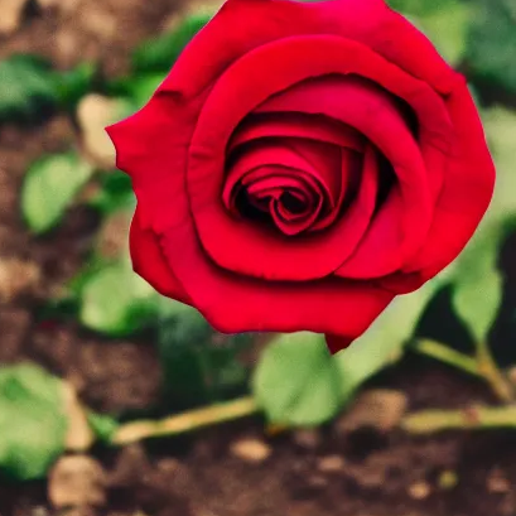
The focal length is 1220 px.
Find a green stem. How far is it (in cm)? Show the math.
Location: (186, 422)
Edges: (112, 438), (256, 404)
Apparent size = √((256 − 112)² + (438 − 404)²) = 148 px
Physical size ≈ 4.9 cm
Distance from the camera = focal length × physical size ÷ apparent size = 1220 × 4.9 ÷ 148 = 40.4 cm
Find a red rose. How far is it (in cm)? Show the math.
Location: (302, 165)
Edges: (131, 241), (468, 93)
Apparent size = √((468 − 131)² + (241 − 93)²) = 368 px
Physical size ≈ 8.4 cm
Distance from the camera = focal length × physical size ÷ apparent size = 1220 × 8.4 ÷ 368 = 27.8 cm
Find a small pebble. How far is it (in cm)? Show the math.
Location: (250, 449)
Edges: (231, 448), (270, 452)
Apparent size = √((270 − 231)² + (452 − 448)²) = 39 px
Physical size ≈ 1.3 cm
Distance from the camera = focal length × physical size ÷ apparent size = 1220 × 1.3 ÷ 39 = 40.7 cm
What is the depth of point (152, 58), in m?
0.408
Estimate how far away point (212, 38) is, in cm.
27.3
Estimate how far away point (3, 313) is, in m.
0.432
